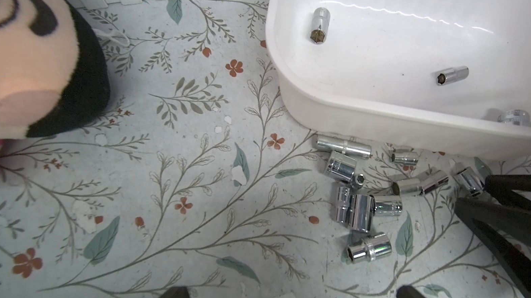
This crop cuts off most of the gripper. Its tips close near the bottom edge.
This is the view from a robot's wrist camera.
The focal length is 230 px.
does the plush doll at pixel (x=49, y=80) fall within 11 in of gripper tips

yep

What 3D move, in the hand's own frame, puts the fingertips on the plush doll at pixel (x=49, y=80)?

5.5 in to the left, 2.9 in up, 2.8 in forward

